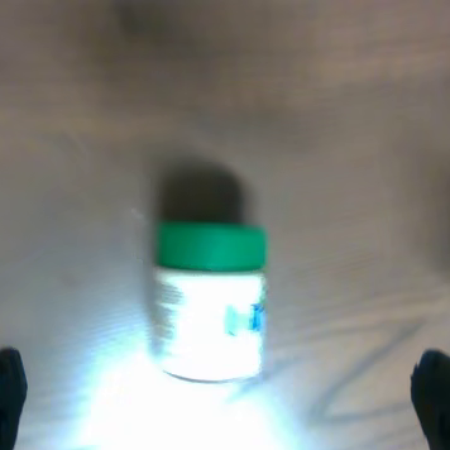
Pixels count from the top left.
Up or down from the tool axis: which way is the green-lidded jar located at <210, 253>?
down
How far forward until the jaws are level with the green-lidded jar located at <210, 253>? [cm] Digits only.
12.2
